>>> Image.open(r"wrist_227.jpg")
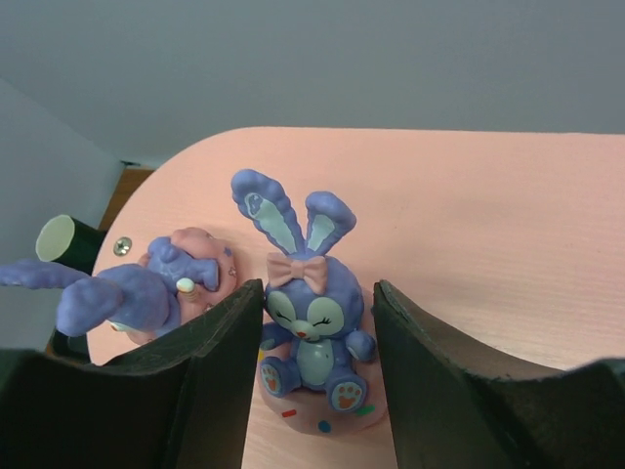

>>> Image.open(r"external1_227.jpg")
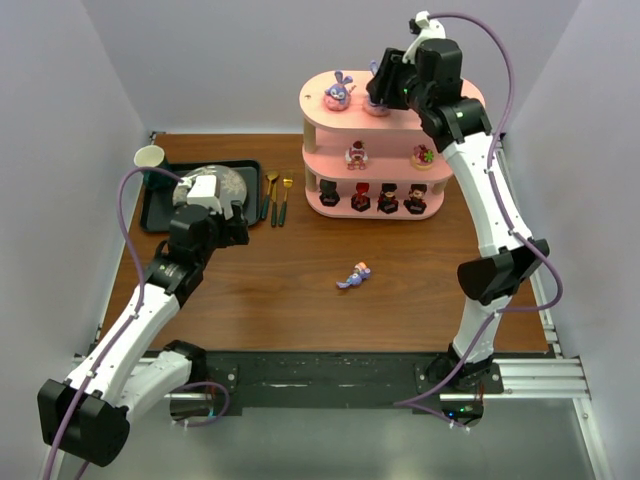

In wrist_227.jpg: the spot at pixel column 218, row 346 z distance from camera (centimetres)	8
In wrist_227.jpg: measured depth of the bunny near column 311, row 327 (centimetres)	13
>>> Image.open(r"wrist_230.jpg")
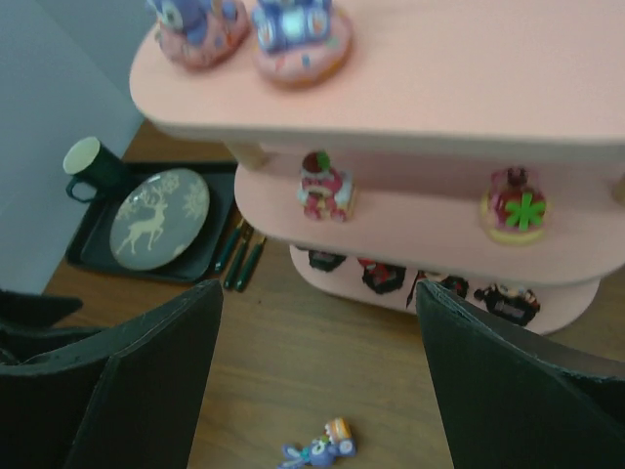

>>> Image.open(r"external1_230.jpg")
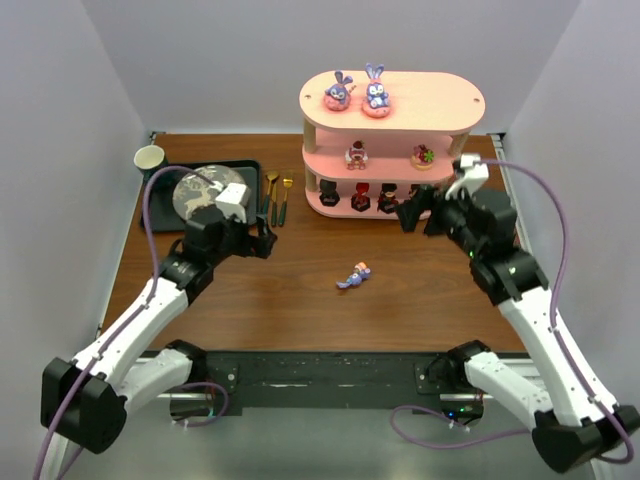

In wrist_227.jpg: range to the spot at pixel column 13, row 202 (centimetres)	67
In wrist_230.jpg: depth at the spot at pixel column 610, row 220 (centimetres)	30
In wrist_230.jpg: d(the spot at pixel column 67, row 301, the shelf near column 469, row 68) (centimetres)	50
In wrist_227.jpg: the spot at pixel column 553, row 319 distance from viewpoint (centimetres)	15
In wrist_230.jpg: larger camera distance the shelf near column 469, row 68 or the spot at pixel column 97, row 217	spot at pixel column 97, row 217
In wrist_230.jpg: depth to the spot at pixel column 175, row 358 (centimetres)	10
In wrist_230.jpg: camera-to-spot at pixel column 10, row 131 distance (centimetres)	69
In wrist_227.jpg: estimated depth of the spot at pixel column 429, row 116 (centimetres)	46
